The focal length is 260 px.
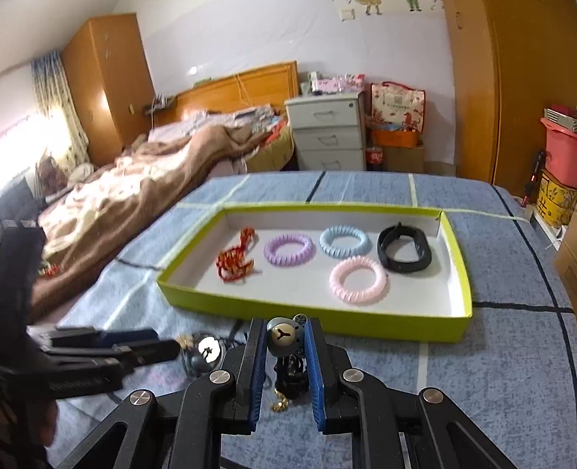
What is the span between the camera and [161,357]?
0.530ft

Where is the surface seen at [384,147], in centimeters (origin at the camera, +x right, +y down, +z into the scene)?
(58.3, -54.2, 147.5)

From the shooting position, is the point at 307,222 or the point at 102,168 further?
the point at 102,168

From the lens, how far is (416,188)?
36.9 centimetres

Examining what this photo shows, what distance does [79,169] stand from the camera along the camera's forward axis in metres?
1.914

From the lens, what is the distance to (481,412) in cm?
10.7

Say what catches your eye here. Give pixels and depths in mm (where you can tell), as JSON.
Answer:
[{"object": "yellow-green tray", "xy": [310, 310]}, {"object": "bear-bell charm", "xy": [279, 337], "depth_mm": 114}, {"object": "brown blanket", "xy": [123, 204], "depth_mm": 745}, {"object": "wooden wardrobe", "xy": [515, 73]}]

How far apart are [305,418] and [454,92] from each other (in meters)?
1.862

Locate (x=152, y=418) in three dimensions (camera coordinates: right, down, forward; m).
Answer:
(-0.038, 0.051, 0.053)

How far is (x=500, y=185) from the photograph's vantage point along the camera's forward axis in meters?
0.808

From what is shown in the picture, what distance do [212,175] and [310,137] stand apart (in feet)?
2.391

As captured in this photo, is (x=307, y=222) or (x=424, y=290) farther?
(x=307, y=222)

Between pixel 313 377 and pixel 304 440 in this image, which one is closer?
pixel 313 377

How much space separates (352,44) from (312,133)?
774 mm

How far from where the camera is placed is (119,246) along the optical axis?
1.831ft

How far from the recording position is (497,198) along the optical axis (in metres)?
0.315

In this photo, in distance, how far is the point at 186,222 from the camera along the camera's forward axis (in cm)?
40.2

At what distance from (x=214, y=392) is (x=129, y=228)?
2.183ft
